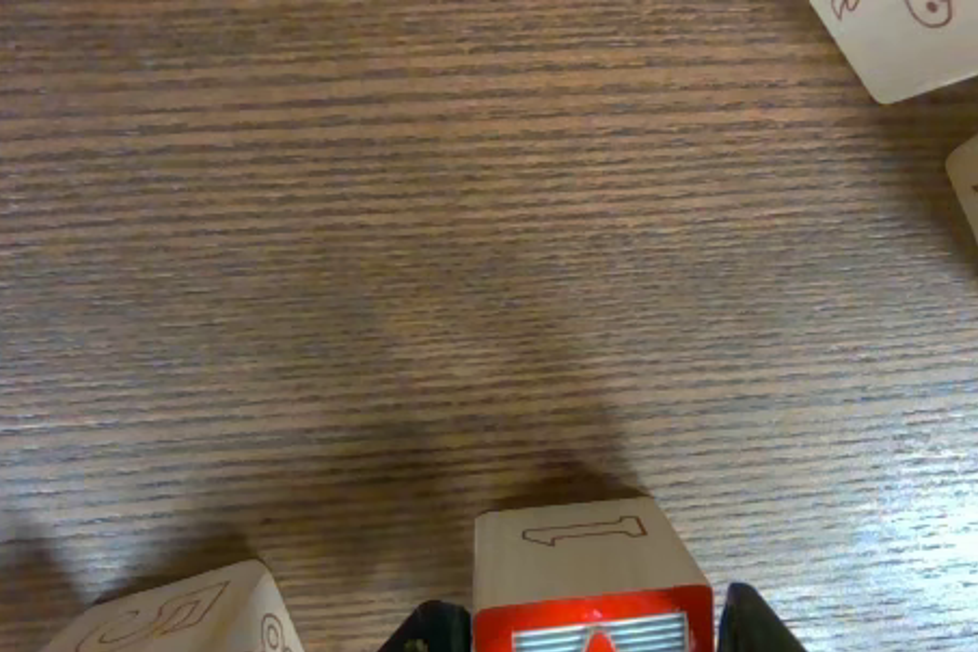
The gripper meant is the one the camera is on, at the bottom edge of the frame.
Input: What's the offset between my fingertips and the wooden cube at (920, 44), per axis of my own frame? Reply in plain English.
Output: Travel 5 centimeters right, 7 centimeters up and 3 centimeters forward.
